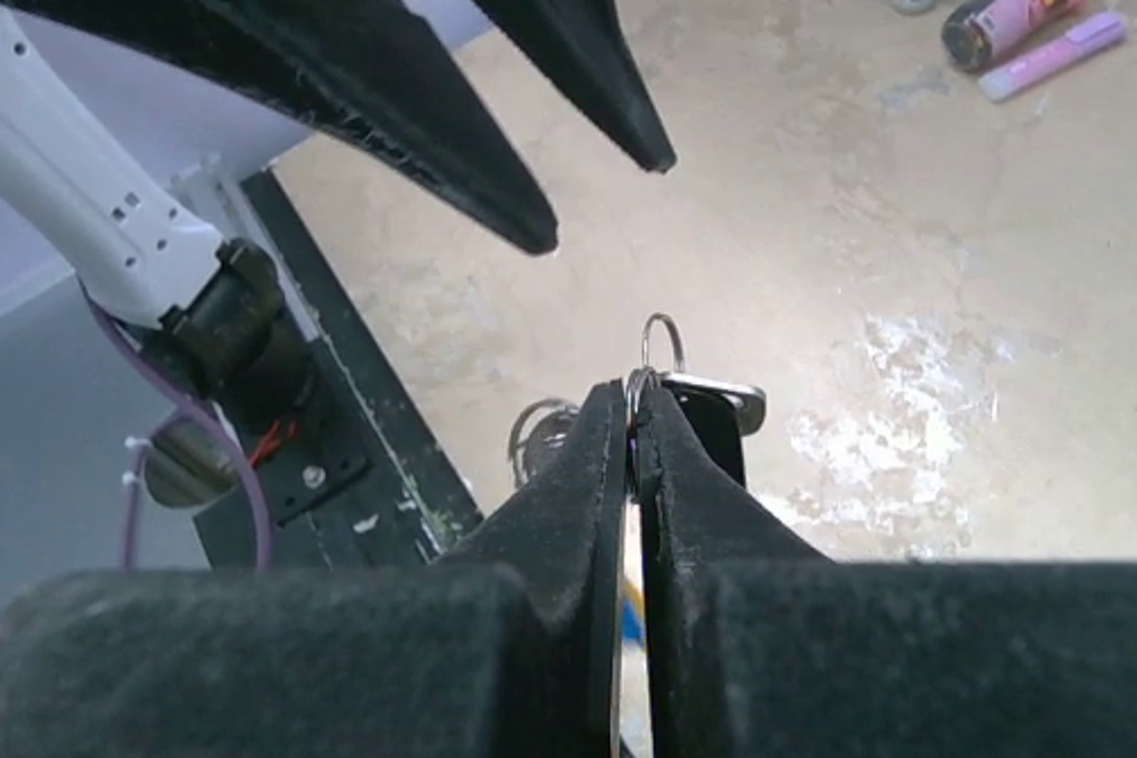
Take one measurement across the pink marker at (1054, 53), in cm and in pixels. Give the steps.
Real size ≈ 12.0 cm
Endpoints: (984, 89), (1124, 19)
Size in the image = √((1124 - 984)² + (89 - 19)²) = 157 px
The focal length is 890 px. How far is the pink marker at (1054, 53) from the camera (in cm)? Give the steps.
Distance from the camera = focal length × real size / size in the image = 890 × 12.0 / 157 = 68.0 cm
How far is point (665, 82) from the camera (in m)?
0.750
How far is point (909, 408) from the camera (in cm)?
52.9
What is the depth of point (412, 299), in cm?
66.6
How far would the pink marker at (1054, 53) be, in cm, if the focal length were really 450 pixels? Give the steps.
Distance from the camera = focal length × real size / size in the image = 450 × 12.0 / 157 = 34.4 cm
